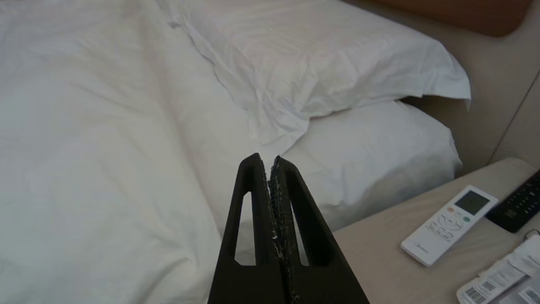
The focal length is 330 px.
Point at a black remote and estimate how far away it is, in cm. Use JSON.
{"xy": [526, 199], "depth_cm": 55.5}
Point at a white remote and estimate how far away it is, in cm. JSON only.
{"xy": [450, 223], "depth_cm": 52.7}
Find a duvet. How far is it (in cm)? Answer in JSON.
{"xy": [47, 165], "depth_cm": 46.5}
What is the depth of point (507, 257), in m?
0.477
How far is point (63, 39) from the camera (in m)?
0.834
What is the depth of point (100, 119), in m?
0.529
